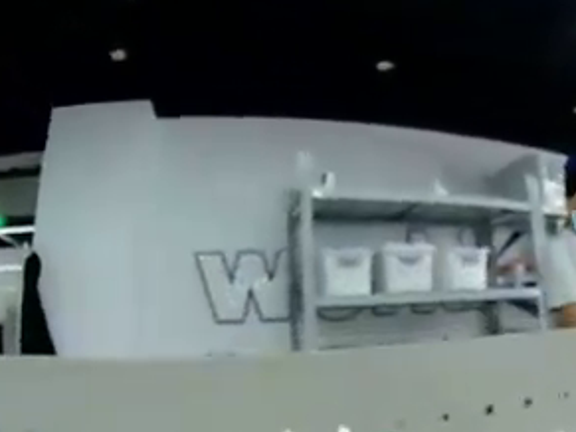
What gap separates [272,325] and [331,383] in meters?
2.523

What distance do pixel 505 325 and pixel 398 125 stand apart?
1.648 m

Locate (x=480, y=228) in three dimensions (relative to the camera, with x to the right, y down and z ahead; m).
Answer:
(1.416, 0.069, 2.902)

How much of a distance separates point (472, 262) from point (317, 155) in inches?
51.10

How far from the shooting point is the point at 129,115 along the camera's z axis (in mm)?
2772

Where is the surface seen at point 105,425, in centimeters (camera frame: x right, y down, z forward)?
(-8.8, 8.8, 16.3)

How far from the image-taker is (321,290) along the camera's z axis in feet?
6.960

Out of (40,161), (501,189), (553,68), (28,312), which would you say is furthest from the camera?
(40,161)

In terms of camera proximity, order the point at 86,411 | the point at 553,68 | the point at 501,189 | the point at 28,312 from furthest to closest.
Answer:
1. the point at 501,189
2. the point at 553,68
3. the point at 28,312
4. the point at 86,411

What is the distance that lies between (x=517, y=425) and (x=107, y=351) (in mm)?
2581

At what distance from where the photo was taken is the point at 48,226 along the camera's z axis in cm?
247.0

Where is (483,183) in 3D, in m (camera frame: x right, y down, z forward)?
(1.497, -0.291, 3.016)

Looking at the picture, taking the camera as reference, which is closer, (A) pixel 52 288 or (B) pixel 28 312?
(B) pixel 28 312

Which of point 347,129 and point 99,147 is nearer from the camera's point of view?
point 99,147

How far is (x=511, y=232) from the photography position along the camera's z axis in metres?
2.844

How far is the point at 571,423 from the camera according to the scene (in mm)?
180

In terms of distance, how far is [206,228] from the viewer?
2.719m

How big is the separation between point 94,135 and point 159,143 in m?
0.486

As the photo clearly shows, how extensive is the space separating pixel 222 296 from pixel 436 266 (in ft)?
4.361

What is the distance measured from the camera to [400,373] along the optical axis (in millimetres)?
180

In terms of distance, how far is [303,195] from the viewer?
220.0 centimetres

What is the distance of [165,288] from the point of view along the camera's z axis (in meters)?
2.569
